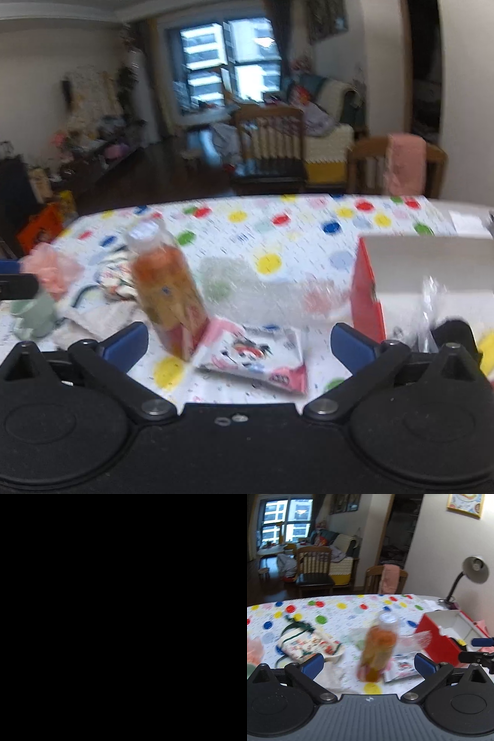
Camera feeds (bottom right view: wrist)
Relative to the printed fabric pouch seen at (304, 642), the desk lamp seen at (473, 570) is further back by 14.3 cm.
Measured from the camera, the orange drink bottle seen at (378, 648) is 26.3 cm away.
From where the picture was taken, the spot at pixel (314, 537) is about 333.0 cm away.
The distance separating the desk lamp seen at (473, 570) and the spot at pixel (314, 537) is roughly 403.3 cm.
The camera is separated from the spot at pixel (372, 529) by 183.9 cm.
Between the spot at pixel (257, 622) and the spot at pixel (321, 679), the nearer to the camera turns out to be the spot at pixel (321, 679).
